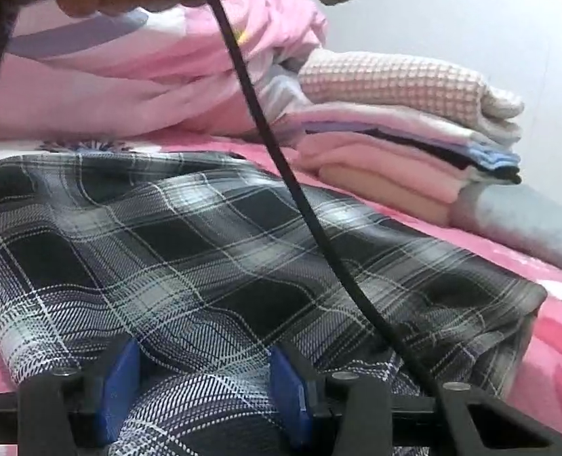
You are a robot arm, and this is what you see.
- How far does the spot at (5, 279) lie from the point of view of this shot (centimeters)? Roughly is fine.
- 16 cm
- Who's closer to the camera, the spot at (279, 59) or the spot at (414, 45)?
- the spot at (279, 59)
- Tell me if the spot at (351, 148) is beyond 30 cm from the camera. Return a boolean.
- true
